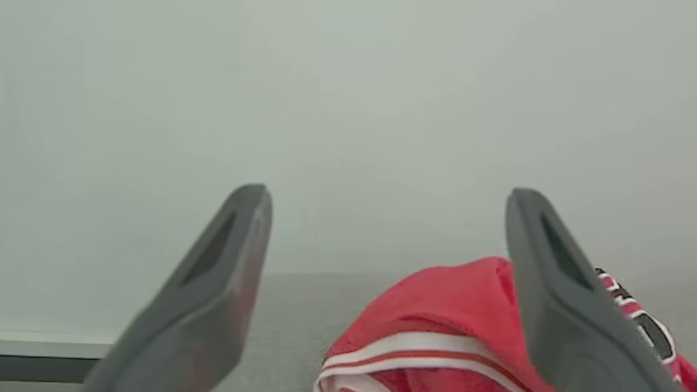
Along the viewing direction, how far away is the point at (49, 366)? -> 74.9 cm
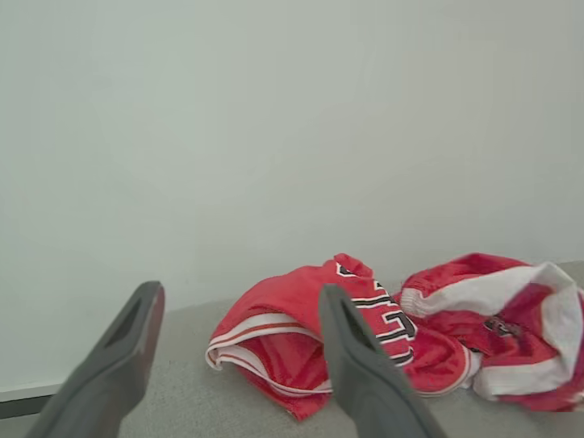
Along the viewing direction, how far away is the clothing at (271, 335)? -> 30.3 cm
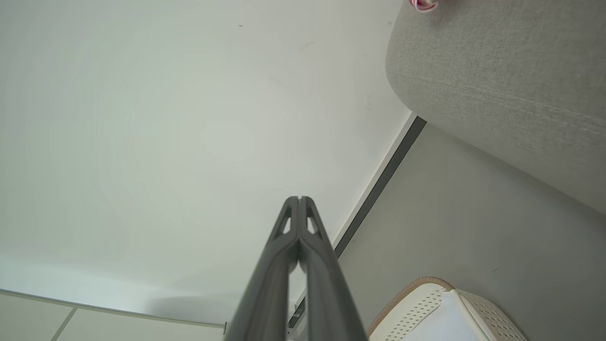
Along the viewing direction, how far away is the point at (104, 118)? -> 61.3 cm
